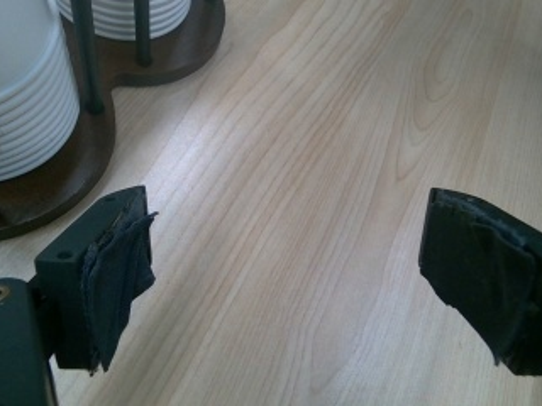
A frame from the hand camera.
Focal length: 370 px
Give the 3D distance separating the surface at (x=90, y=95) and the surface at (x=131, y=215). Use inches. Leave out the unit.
3.8

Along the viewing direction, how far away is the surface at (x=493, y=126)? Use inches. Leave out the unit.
10.7

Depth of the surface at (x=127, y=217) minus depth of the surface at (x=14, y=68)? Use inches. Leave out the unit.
-1.0

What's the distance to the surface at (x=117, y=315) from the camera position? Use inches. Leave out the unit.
3.1

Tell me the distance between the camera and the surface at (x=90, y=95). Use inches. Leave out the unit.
6.1

